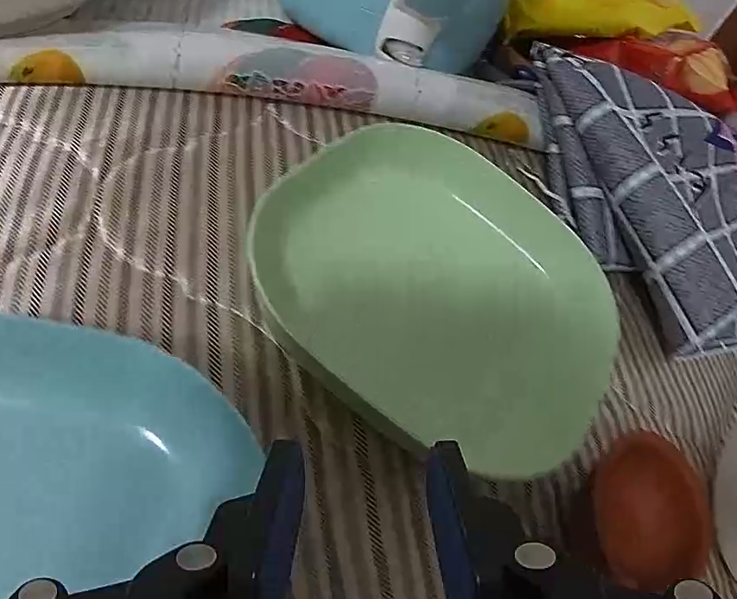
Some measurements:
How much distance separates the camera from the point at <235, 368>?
0.173 m.
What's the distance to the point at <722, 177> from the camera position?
0.315 m.
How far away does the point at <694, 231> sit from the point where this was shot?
0.234 m.
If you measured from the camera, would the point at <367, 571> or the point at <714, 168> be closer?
The point at <367, 571>.
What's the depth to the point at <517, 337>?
0.230 m.
